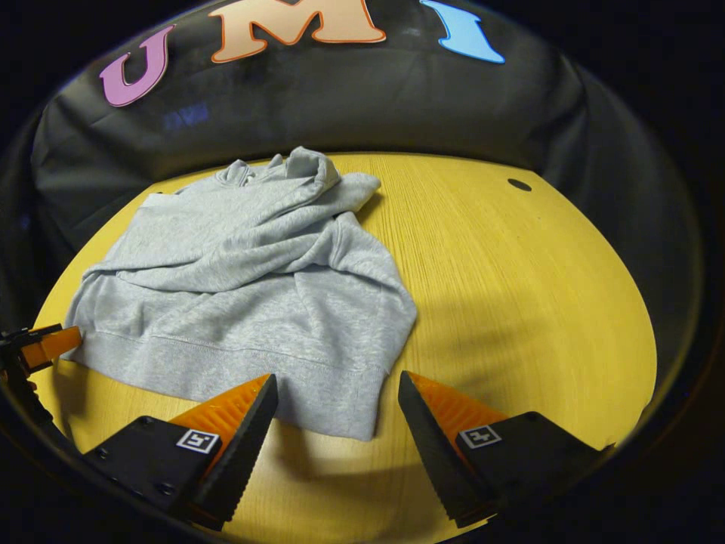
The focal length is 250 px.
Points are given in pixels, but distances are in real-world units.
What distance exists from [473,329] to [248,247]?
8.30 inches

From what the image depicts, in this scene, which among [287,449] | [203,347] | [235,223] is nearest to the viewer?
[287,449]

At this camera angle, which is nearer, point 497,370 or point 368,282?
point 497,370

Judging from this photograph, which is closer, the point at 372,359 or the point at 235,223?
the point at 372,359

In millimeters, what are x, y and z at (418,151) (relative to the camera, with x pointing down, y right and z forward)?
(-316, 138, 491)

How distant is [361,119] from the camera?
0.428 meters

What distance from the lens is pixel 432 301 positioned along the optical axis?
20.5 centimetres

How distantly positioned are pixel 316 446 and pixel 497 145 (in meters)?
0.688

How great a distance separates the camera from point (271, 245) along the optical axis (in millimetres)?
201

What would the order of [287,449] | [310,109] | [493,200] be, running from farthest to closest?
[310,109] → [493,200] → [287,449]

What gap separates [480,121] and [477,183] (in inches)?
8.59

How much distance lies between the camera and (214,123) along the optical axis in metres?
0.387

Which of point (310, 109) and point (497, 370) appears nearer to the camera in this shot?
point (497, 370)

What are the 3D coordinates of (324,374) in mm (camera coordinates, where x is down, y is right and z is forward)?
(76, -24, 145)

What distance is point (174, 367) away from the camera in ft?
0.435

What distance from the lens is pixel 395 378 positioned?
15.5 cm

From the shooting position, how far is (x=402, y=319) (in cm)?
18.3

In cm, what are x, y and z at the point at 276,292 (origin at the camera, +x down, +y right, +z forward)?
(2.0, -7.4, 20.1)

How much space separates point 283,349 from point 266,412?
0.193 ft

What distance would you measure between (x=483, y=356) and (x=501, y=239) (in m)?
0.177

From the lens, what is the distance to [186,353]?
143mm

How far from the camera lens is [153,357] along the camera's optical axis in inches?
5.19

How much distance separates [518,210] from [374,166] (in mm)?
279
